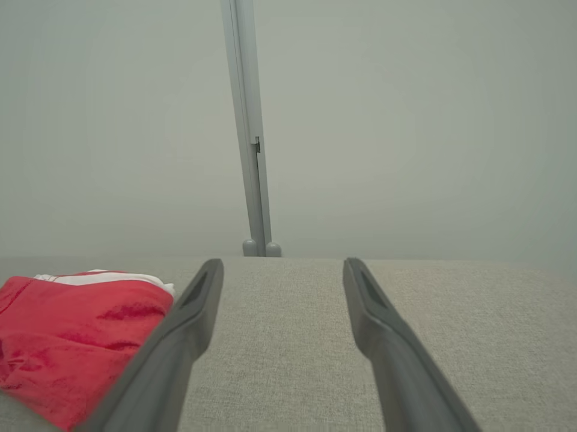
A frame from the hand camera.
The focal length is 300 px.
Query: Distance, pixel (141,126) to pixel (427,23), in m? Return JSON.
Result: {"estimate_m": 0.631}
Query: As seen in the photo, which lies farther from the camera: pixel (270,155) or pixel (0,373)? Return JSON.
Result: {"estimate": "pixel (270,155)"}
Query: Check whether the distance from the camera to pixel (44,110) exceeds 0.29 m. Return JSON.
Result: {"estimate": true}
